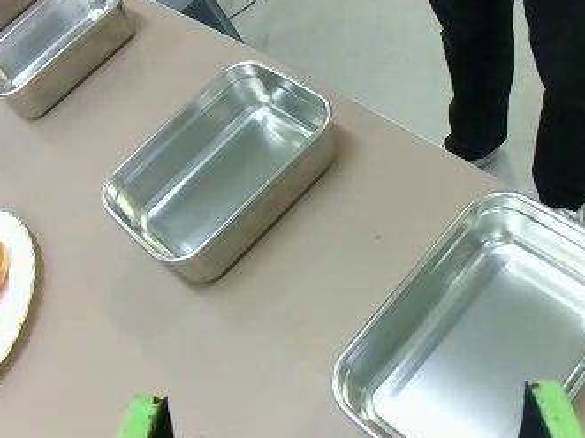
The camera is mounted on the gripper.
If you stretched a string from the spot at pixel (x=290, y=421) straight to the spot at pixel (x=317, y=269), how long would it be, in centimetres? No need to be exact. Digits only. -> 12
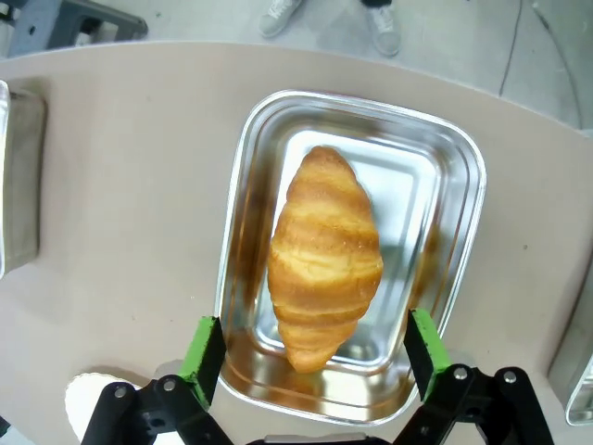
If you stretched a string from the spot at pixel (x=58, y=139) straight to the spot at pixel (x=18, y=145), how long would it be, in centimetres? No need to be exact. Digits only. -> 4
